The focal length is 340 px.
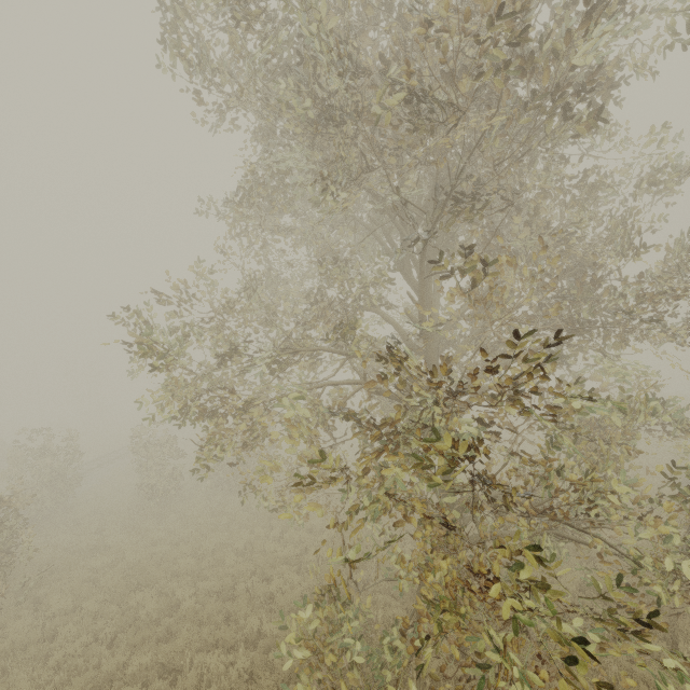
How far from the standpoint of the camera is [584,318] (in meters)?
7.76

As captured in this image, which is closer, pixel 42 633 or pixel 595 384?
pixel 42 633

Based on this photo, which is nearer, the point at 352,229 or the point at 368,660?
the point at 368,660

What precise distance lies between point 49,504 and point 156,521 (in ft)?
16.9

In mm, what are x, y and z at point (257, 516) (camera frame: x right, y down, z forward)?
(-3976, 7780, 15609)

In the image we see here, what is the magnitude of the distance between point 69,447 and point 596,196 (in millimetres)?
22257

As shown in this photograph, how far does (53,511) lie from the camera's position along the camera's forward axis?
1745 cm

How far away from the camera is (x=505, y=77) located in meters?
3.85

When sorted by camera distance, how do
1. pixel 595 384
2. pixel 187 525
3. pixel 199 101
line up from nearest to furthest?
pixel 199 101, pixel 187 525, pixel 595 384

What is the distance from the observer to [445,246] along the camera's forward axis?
857 centimetres

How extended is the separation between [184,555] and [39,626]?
389 centimetres

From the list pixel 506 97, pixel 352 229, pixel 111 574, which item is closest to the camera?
pixel 506 97

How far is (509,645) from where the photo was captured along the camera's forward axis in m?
3.59

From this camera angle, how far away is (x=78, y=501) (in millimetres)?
18609

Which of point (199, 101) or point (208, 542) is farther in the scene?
point (208, 542)

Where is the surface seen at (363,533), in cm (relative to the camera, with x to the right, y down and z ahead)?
(70, 696, 1277)

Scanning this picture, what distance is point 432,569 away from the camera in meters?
3.43

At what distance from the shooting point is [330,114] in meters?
4.61

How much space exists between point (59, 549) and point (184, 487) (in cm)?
633

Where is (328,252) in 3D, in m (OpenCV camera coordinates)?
(-0.53, -2.93, 10.97)

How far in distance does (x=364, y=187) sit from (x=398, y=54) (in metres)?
2.18

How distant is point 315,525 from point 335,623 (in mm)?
8999
